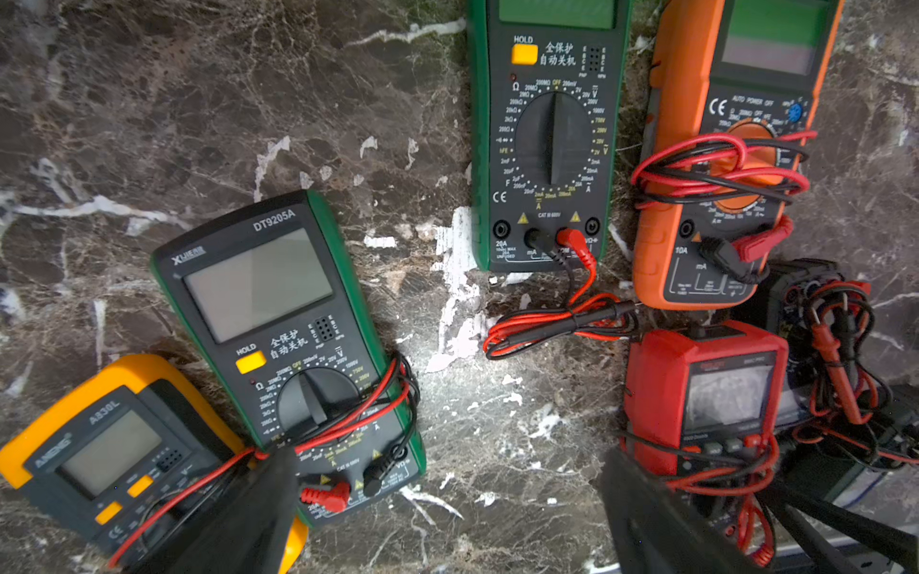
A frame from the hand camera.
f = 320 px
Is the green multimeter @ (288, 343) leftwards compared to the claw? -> yes
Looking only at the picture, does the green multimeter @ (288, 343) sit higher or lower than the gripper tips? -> higher
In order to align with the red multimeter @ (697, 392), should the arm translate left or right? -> right
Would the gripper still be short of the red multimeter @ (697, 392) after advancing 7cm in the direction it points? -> yes
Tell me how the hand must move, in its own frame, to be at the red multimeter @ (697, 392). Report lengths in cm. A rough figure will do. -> 15cm right, 6cm down, 9cm forward
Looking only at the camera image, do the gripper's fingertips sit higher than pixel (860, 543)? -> yes
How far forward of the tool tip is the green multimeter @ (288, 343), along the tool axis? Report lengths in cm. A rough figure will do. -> 7cm
